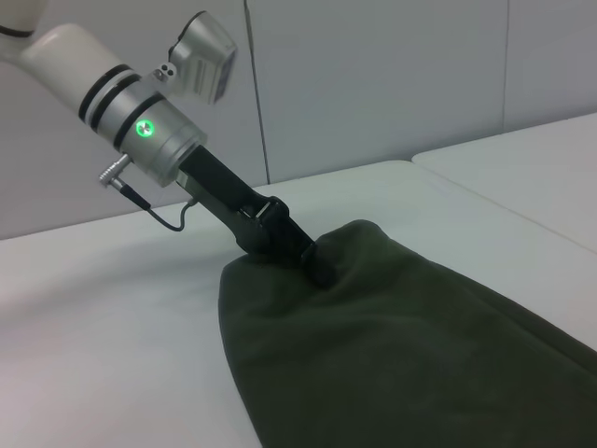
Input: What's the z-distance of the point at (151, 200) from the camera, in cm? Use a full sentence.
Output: The depth of the point at (151, 200) is 73.0 centimeters.
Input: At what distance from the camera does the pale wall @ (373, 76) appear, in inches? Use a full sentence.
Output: From the lens, the pale wall @ (373, 76) is about 30.5 inches away.
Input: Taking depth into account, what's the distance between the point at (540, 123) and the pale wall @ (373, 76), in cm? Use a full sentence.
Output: Going straight from the point at (540, 123) to the pale wall @ (373, 76) covers 32.2 centimeters.
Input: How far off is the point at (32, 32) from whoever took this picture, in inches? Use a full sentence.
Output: Measured from the camera, the point at (32, 32) is 17.0 inches away.
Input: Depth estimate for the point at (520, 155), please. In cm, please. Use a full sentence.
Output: From the lens, the point at (520, 155) is about 78.6 centimeters away.
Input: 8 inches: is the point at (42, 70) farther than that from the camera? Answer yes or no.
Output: yes
